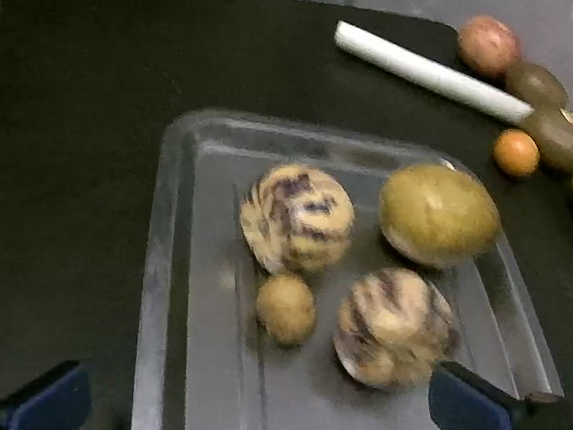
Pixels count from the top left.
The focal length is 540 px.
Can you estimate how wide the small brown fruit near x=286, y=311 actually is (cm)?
3.0 centimetres
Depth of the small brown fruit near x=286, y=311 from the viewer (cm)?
22.8 centimetres
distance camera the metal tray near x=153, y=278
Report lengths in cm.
23.0 centimetres
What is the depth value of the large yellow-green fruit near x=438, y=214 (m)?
0.261 metres
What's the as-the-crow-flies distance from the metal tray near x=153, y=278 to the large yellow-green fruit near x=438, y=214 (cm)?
14.2 centimetres
